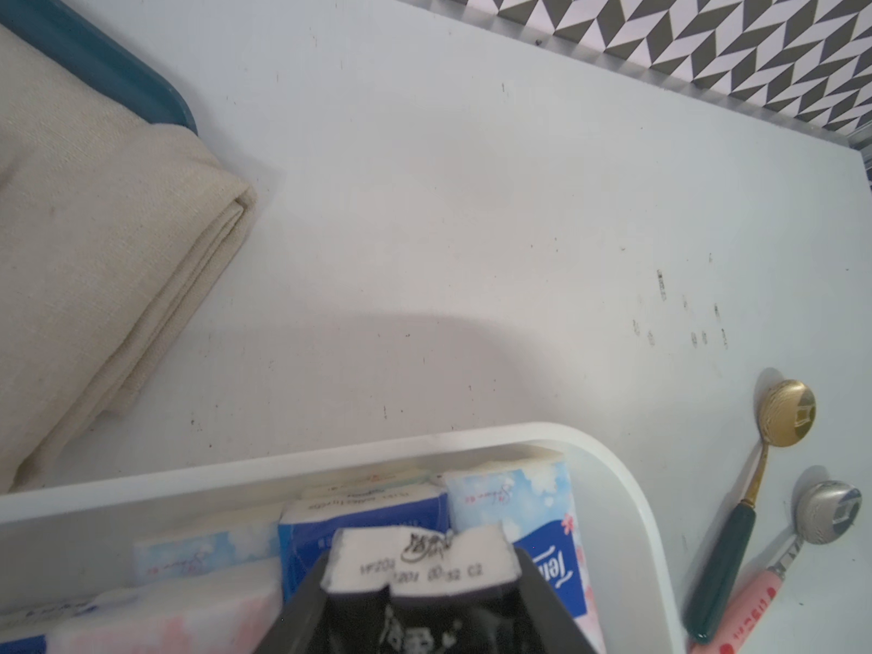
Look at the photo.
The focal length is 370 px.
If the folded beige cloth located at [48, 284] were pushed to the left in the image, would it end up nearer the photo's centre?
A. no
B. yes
A
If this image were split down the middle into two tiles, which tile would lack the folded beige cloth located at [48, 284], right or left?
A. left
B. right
B
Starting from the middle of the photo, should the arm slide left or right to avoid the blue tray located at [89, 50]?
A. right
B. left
A
